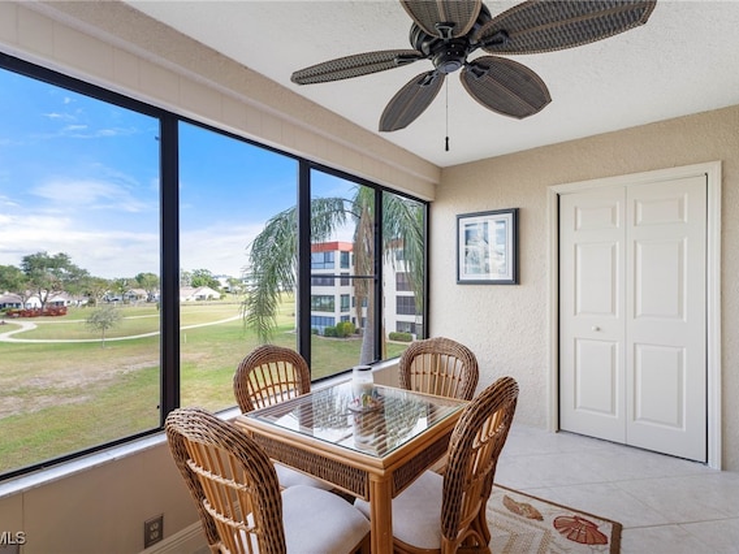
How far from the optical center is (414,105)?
5.61 feet

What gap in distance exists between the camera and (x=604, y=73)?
2.22 meters

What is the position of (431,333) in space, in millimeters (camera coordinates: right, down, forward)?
(659, 612, 4034)

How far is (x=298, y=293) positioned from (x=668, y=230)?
2.87 meters

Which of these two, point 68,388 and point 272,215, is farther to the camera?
point 272,215

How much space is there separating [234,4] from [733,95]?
10.3 ft

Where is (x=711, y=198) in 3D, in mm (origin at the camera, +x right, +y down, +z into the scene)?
(2459, -569, 2791)

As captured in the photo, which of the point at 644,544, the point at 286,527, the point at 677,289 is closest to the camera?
the point at 286,527

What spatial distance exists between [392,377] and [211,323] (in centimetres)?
188

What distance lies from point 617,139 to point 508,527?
9.81 feet

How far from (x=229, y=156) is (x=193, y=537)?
2108 mm

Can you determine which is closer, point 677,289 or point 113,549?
point 113,549

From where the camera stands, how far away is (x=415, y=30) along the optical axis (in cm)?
134

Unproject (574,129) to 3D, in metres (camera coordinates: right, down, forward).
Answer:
(1.64, -1.19, 3.06)

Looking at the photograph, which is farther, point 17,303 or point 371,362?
point 371,362

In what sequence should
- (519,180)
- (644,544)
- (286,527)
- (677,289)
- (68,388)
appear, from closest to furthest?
(286,527)
(68,388)
(644,544)
(677,289)
(519,180)

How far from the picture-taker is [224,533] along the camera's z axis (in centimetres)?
113

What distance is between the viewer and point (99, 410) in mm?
1654

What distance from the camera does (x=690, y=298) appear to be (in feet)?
9.46

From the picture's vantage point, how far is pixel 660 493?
2.46 metres

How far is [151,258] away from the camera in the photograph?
1.85 m

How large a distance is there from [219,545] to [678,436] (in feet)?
10.9

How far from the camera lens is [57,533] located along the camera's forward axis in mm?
1371
